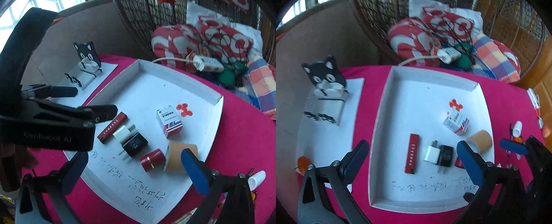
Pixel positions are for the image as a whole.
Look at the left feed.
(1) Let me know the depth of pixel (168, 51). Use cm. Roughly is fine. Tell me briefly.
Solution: The z-distance from the camera to pixel (168, 51) is 30 cm.
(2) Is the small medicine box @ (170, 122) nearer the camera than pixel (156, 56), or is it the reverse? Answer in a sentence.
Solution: Of the small medicine box @ (170, 122) and pixel (156, 56), nearest the camera position is the small medicine box @ (170, 122).
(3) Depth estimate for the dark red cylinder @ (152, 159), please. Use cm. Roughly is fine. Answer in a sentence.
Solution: The distance between the lens and the dark red cylinder @ (152, 159) is 17 cm.
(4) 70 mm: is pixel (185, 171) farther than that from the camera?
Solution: Yes.
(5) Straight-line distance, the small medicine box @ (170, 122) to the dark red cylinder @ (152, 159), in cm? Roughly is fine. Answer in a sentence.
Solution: As the crow flies, the small medicine box @ (170, 122) to the dark red cylinder @ (152, 159) is 7 cm.
